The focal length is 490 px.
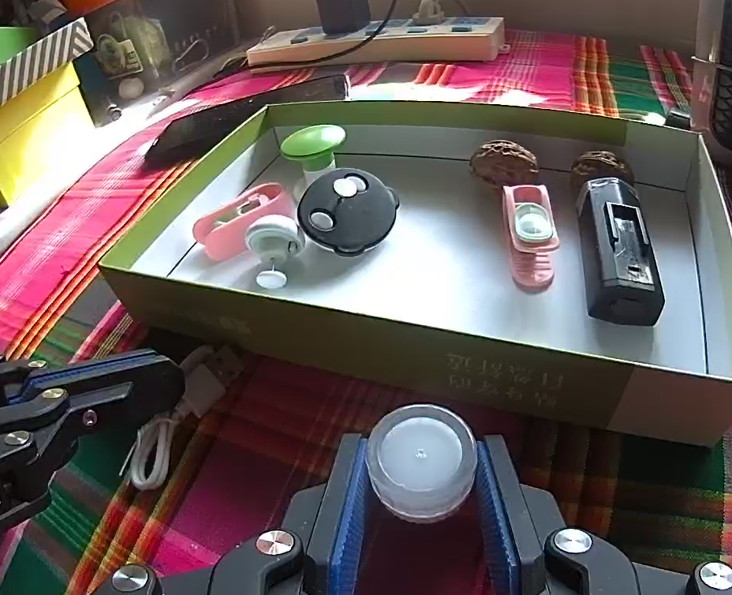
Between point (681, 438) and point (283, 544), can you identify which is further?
point (681, 438)

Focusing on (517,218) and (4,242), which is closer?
(517,218)

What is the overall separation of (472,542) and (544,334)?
7.8 centimetres

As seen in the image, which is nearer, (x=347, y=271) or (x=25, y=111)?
(x=347, y=271)

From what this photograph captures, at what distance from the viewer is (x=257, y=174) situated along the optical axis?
27.9cm

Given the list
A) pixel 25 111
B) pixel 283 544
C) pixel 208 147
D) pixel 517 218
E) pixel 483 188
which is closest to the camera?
pixel 283 544

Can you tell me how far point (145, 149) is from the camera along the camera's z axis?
371 millimetres

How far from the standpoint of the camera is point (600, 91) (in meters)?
0.311

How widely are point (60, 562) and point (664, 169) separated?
0.312m

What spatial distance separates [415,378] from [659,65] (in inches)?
15.82

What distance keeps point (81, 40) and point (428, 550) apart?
52.3cm

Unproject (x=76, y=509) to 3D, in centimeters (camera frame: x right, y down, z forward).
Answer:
(-11.2, 7.7, 14.8)

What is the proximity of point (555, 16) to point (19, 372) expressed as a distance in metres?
0.569

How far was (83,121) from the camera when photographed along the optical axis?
458 mm

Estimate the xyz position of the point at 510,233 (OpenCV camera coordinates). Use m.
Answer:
(0.057, -0.026, 0.186)

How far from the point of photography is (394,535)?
126mm

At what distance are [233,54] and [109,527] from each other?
0.598m

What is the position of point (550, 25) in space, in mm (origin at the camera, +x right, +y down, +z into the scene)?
(199, -314, 462)

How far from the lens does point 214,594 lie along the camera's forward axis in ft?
0.209

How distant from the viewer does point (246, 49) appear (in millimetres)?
587

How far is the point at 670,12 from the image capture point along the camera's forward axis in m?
0.379

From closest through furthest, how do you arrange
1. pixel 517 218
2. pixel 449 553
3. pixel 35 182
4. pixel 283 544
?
1. pixel 283 544
2. pixel 449 553
3. pixel 517 218
4. pixel 35 182

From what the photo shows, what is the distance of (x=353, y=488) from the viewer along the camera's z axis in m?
0.096
